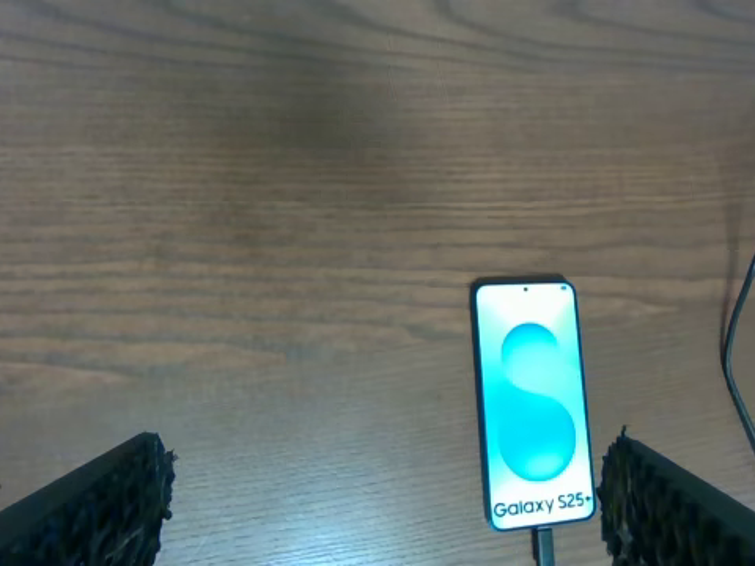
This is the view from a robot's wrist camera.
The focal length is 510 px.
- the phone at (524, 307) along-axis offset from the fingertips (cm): 22.8
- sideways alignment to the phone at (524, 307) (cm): 8.9 right
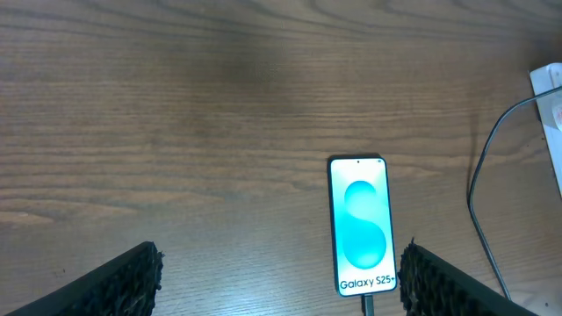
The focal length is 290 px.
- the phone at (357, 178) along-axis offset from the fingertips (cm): 22.4
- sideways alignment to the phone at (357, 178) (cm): 8.9 right
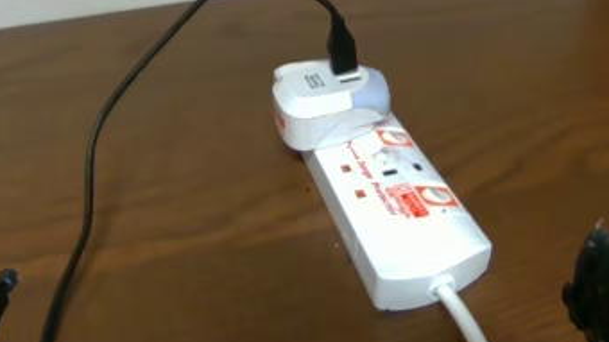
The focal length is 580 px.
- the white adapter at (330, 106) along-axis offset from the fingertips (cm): 23.4
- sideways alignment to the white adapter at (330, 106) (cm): 3.8 right
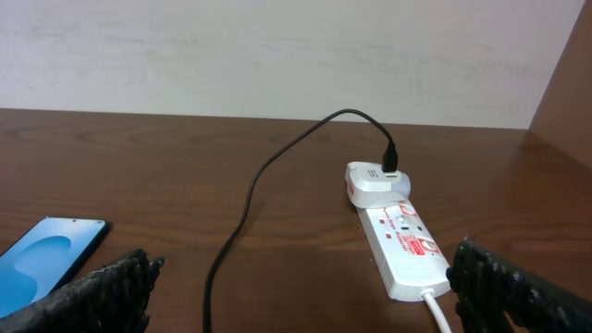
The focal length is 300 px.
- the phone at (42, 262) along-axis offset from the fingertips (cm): 14.1
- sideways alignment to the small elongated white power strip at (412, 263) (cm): 11.1 right
